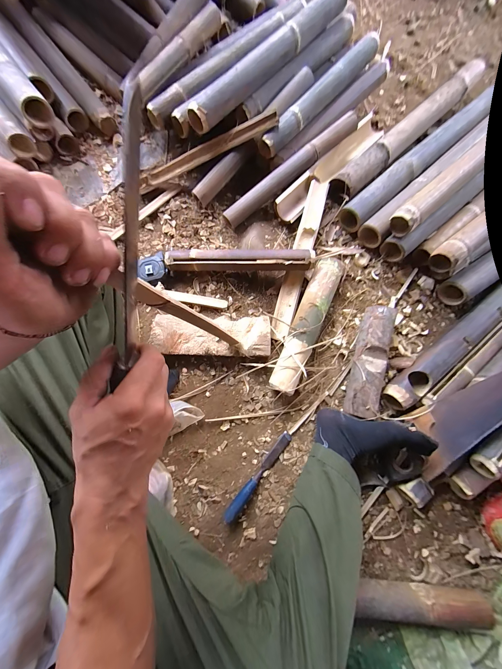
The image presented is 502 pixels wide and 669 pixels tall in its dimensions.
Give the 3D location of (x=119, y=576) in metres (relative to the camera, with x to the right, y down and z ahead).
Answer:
(-0.107, 0.195, 0.188)

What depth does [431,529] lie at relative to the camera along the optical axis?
0.528 m

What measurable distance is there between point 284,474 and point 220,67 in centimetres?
106.1

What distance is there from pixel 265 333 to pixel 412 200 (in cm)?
49.5

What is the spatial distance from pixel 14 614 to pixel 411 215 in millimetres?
862

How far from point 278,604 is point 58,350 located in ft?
1.620

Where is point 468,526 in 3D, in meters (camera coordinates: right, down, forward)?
(0.490, 0.434, 0.525)

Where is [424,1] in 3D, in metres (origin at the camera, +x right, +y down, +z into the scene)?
(0.666, -1.282, 0.895)

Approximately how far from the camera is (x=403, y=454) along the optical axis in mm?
559

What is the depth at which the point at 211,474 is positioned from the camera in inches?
21.81

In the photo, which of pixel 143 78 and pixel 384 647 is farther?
pixel 143 78

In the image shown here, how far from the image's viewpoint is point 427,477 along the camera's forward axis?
495 mm

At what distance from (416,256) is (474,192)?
0.843 feet

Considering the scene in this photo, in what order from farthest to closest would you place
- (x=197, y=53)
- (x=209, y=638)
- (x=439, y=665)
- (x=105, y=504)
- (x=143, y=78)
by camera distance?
(x=197, y=53)
(x=143, y=78)
(x=439, y=665)
(x=209, y=638)
(x=105, y=504)

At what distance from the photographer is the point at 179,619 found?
31.5 cm

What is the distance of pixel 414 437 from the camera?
460 mm

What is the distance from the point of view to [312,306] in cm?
57.2

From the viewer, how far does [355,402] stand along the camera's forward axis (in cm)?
53.8

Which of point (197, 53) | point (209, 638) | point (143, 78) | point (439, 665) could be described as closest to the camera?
point (209, 638)

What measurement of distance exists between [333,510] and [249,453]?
8.21 inches

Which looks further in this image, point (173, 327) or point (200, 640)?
point (173, 327)

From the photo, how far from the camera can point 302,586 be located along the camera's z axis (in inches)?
14.01

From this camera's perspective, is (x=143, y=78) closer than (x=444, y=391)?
No
